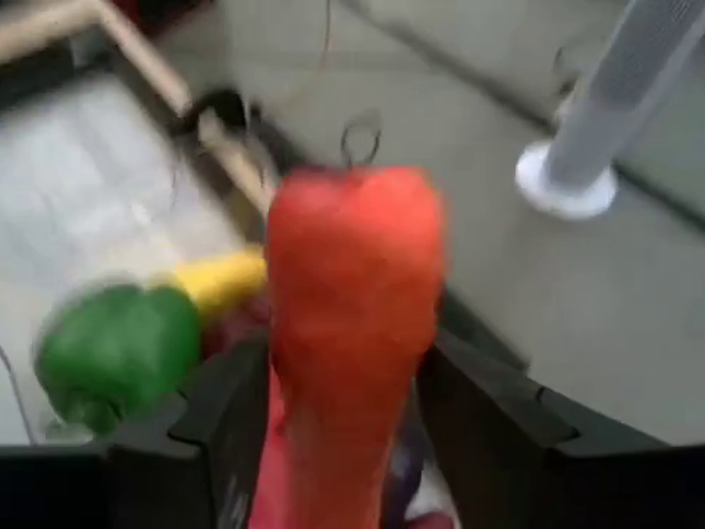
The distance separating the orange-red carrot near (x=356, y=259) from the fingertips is 3.2 cm.
